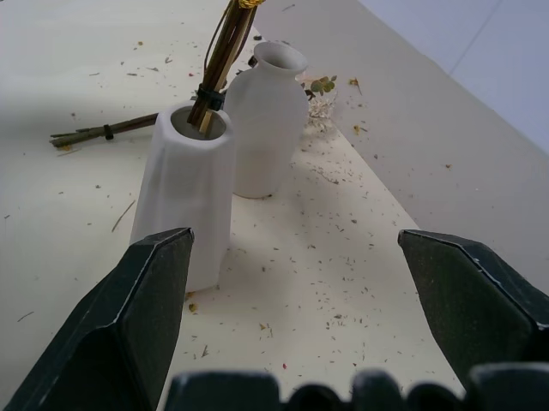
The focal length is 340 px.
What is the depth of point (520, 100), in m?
0.605
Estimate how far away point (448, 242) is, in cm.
8.1
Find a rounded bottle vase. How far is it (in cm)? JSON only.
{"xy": [264, 120], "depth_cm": 28.1}
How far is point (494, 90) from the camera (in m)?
0.639
